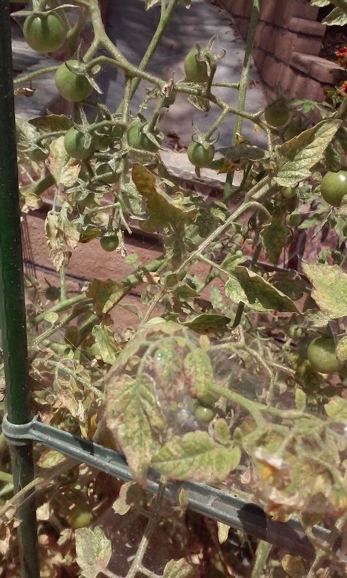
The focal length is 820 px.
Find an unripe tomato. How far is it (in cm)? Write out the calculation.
Pixel: (45, 32)
Edge pixels: (22, 31), (66, 33)
Size in pixels = sqrt((66 - 22)**2 + (33 - 31)**2) = 44 px
Physical size ~ 2.8 cm
Distance from the camera = focal length * physical size / size in pixels = 820 * 2.8 / 44 = 52.2 cm
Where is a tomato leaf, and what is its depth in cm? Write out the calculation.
Pixel: (133, 418)
Edge pixels: (125, 375), (143, 479)
Size in pixels = sqrt((143 - 125)**2 + (479 - 375)**2) = 106 px
Physical size ~ 5.3 cm
Distance from the camera = focal length * physical size / size in pixels = 820 * 5.3 / 106 = 41.0 cm
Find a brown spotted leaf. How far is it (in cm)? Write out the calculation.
Pixel: (196, 458)
Edge pixels: (153, 457), (239, 460)
Size in pixels = sqrt((239 - 153)**2 + (460 - 457)**2) = 86 px
Physical size ~ 4.3 cm
Distance from the camera = focal length * physical size / size in pixels = 820 * 4.3 / 86 = 41.0 cm
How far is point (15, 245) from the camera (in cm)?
48.8
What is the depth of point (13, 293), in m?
0.504
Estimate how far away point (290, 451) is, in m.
0.403
